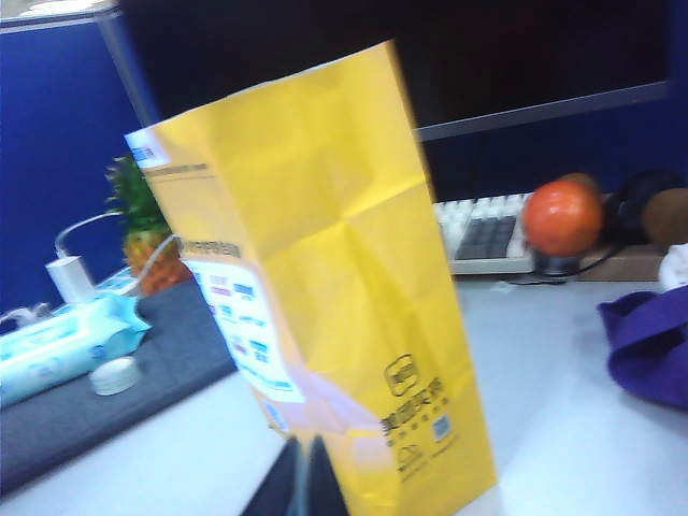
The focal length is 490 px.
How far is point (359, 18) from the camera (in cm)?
52.3
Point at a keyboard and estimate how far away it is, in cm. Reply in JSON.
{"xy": [484, 237], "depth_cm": 57.3}
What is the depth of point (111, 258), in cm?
85.4
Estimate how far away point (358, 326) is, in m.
0.25
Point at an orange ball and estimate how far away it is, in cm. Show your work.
Position in the image: (562, 212)
Edges: (562, 180), (562, 256)
Span in the image = 256 - 180 = 76 px
True span ≈ 7.8 cm
Depth = focal length * true span / span in the image = 490 * 7.8 / 76 = 50.3 cm
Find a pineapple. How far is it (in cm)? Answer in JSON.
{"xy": [132, 198], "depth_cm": 72.3}
